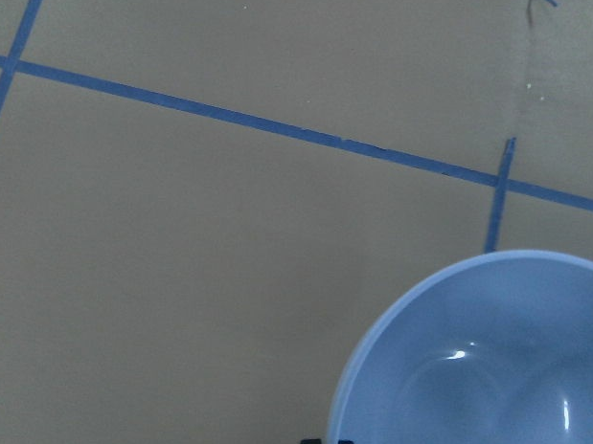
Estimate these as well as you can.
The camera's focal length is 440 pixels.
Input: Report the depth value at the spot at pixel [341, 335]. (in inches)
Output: around 13.2 inches
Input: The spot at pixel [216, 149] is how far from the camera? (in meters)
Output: around 0.349 meters
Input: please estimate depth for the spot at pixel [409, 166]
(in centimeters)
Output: around 35.7 centimeters
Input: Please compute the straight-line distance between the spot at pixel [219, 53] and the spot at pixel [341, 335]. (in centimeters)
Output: around 24.4 centimeters
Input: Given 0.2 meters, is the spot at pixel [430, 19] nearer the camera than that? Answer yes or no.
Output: no
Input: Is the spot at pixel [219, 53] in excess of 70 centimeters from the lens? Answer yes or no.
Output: no
